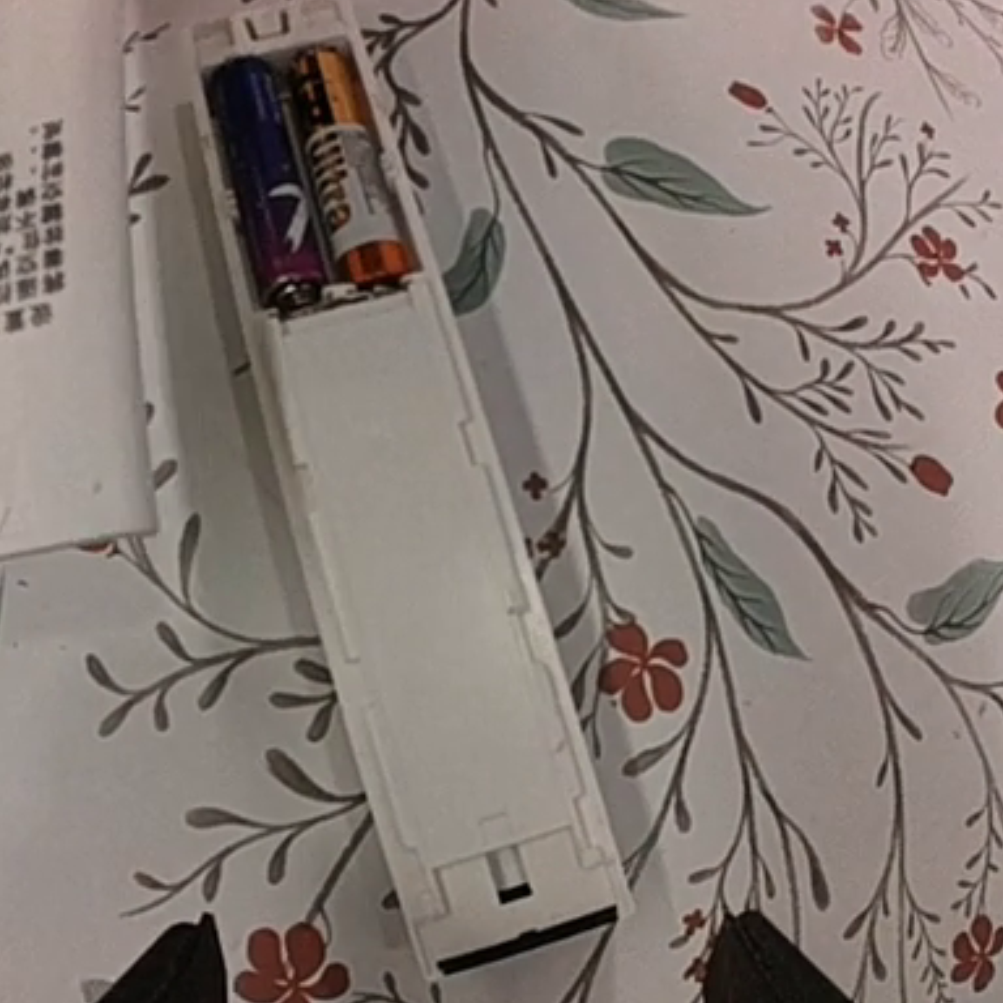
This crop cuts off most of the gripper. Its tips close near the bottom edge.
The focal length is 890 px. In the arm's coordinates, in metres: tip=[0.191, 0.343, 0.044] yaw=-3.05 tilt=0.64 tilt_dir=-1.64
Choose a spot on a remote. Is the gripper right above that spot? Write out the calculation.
Remote: pixel (440, 594)
Where the gripper would land: (452, 939)
Gap right in the image ~ -0.001 m
Gap up in the image ~ 0.045 m
Image right, in the arm's axes = (cos(yaw), sin(yaw)) = (cos(-3.05), sin(-3.05)) = (-0.996, -0.091)
Image up, in the arm's axes = (-sin(yaw), cos(yaw)) = (0.091, -0.996)
Move = gap right * image right + gap up * image up = -0.001 * (-0.996, -0.091) + 0.045 * (0.091, -0.996) = (0.005, -0.045) m
Goal = tip + move = (0.191, 0.343) + (0.005, -0.045) = (0.196, 0.298) m
Distance to move = sqrt(0.005**2 + (-0.045)**2) = 0.045 m
Lined up (within 0.02 m)? 0.045 >= 0.02, so no
